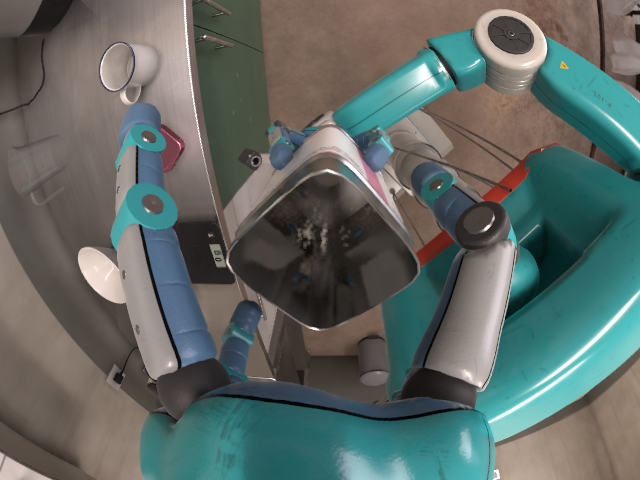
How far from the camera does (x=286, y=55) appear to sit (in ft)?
3.45

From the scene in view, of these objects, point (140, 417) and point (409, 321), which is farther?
point (140, 417)

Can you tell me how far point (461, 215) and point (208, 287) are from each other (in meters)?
0.66

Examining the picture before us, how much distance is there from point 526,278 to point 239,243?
278mm

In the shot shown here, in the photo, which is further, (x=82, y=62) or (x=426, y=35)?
(x=426, y=35)

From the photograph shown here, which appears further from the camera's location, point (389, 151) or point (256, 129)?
point (256, 129)

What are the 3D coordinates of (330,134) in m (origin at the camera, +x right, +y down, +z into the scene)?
(0.006, -0.065, 0.153)

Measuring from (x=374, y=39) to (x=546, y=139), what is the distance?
121.7 cm

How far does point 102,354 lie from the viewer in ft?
2.24

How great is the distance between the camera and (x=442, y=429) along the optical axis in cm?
2.9

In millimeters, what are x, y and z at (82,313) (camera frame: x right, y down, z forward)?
(-816, 253, 624)

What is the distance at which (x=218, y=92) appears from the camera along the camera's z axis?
0.56 m

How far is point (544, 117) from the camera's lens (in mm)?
1074

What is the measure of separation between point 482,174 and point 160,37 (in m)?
1.60

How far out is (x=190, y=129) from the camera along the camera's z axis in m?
0.41

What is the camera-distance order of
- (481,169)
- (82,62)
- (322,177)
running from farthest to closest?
1. (481,169)
2. (82,62)
3. (322,177)

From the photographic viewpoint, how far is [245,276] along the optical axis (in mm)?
130

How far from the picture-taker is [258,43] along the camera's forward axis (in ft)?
2.75

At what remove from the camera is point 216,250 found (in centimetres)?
53.7

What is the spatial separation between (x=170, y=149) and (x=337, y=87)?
987 mm

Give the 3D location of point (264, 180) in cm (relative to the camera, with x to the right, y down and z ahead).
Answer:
(-22.1, -23.7, 101.9)

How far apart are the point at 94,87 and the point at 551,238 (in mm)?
865

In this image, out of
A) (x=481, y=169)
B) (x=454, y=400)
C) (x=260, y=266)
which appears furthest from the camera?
(x=481, y=169)
